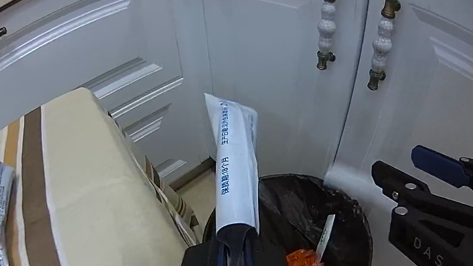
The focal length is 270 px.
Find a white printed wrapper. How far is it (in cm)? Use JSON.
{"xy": [234, 123], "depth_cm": 15.2}
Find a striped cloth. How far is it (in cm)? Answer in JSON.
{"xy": [89, 221], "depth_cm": 17.3}
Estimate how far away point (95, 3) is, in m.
0.391
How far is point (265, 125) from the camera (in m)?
0.547
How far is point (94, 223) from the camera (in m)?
0.172
